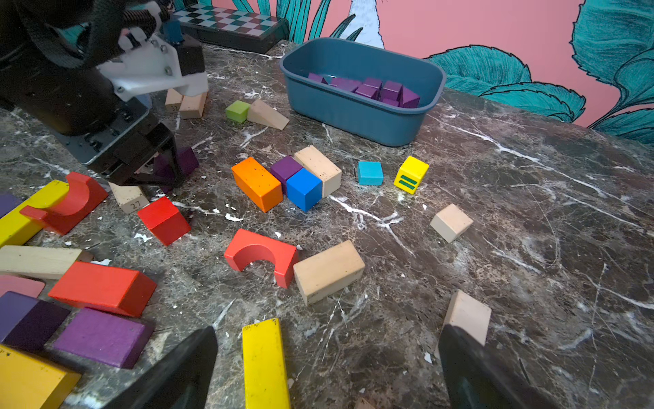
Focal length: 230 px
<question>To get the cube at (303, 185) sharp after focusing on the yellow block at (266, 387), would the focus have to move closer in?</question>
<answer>no</answer>
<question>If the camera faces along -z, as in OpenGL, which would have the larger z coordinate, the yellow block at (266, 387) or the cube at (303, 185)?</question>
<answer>the yellow block</answer>
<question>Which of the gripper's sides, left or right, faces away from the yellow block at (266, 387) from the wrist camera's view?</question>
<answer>right</answer>
